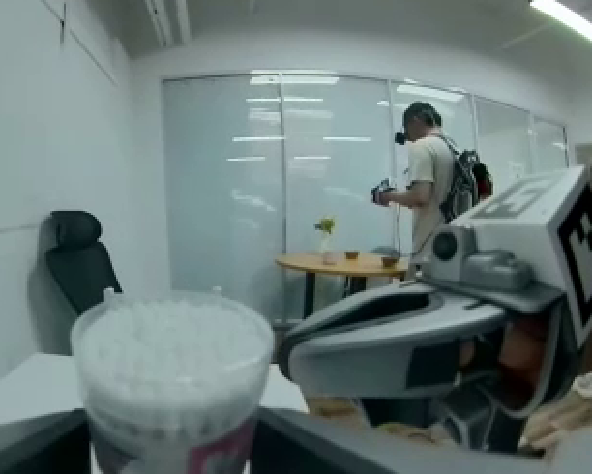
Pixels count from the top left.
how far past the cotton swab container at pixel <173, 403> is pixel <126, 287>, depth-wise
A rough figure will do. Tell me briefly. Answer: 1.9 meters, approximately.
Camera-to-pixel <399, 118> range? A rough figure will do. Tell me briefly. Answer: 3.0 meters.
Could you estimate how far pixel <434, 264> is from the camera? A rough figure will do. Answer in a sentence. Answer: The depth is 0.2 meters.
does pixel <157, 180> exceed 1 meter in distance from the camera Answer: yes
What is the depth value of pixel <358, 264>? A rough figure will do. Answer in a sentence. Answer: That's 2.1 meters.
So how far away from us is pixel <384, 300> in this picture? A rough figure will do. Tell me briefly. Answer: About 0.2 meters from the camera.
